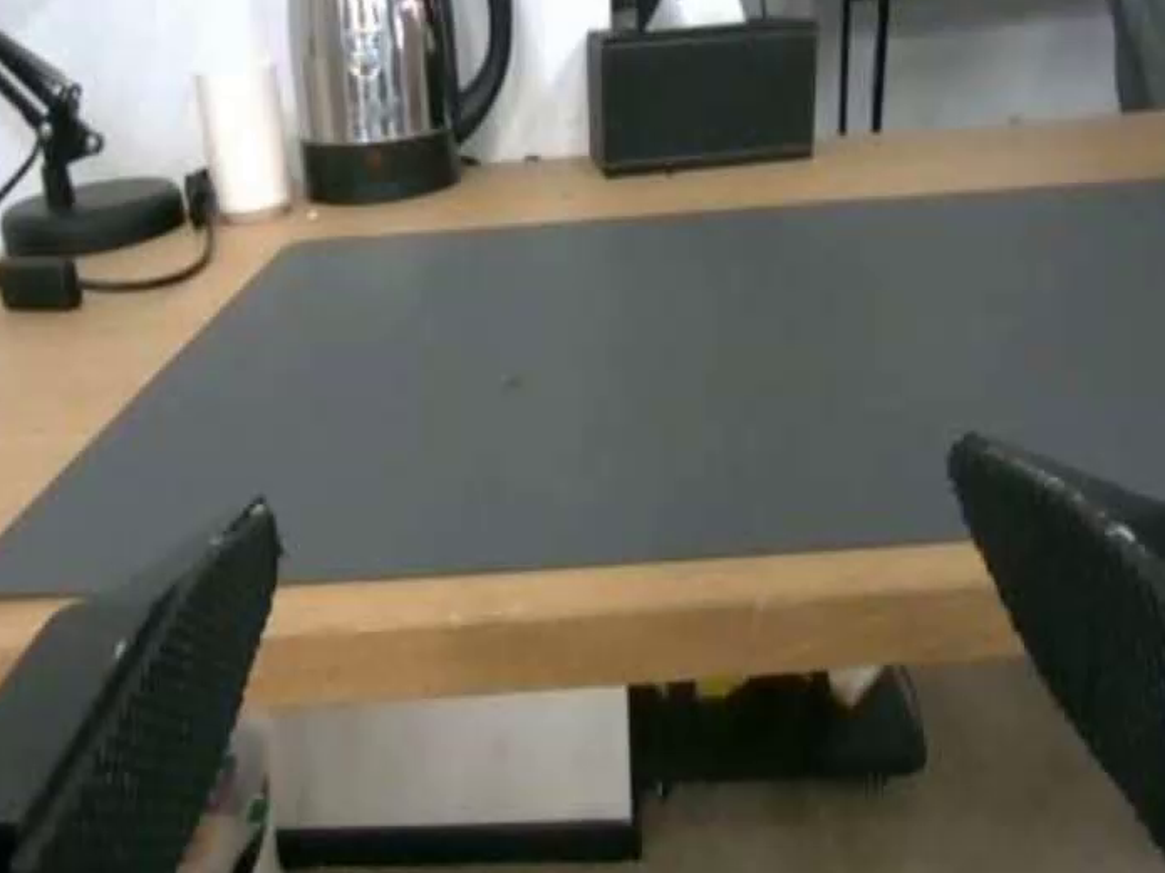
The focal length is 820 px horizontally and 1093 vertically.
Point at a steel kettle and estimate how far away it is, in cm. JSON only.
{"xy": [388, 114], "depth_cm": 71.3}
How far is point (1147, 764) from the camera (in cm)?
8.4
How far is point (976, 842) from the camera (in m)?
1.158
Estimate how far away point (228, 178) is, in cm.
69.0
